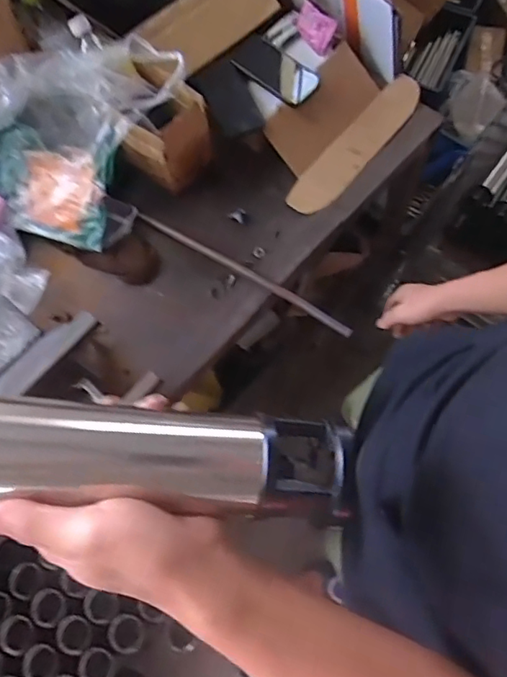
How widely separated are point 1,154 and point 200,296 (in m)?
0.396

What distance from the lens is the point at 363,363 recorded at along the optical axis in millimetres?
1616

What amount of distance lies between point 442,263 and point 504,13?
1.509 m

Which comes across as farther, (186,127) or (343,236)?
(343,236)

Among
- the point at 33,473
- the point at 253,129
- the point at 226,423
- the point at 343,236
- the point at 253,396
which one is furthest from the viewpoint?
the point at 253,396

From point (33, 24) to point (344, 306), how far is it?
40.20 inches

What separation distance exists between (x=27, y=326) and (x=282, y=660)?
565 mm

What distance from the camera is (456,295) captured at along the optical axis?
2.198ft

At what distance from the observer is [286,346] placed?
1.554m

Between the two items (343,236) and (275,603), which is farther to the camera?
(343,236)

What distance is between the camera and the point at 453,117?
175.2cm

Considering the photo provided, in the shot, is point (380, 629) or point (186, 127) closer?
point (380, 629)

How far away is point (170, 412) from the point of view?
0.340 meters

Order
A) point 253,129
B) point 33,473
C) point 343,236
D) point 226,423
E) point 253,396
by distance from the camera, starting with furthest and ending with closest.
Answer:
1. point 253,396
2. point 343,236
3. point 253,129
4. point 226,423
5. point 33,473

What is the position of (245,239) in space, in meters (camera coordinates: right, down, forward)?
(-0.013, -0.175, 0.918)

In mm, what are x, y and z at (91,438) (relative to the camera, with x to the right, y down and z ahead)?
(-94, 57, 315)

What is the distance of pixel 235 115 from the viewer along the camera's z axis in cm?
90.7

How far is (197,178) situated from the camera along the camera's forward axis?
0.910m

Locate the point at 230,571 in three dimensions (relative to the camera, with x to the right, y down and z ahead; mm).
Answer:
(-13, 132, 311)

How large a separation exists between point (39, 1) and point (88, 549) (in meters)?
0.890

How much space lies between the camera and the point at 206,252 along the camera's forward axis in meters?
0.886

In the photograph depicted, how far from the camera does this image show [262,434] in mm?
336

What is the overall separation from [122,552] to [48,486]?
0.057 metres
